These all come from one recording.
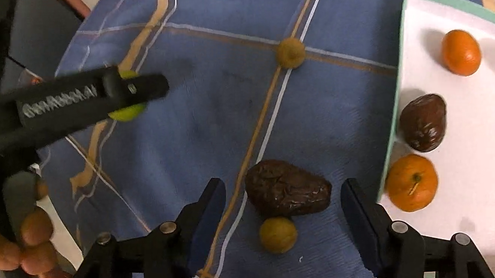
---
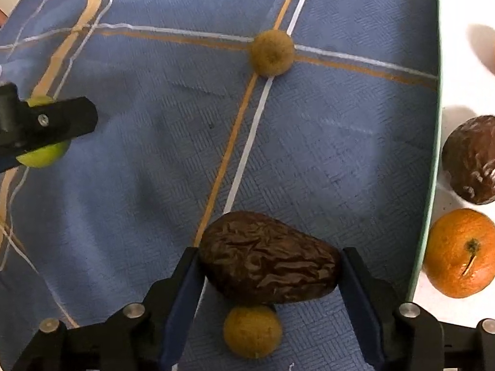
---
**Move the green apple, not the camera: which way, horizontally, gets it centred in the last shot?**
right

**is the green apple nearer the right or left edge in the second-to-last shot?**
left

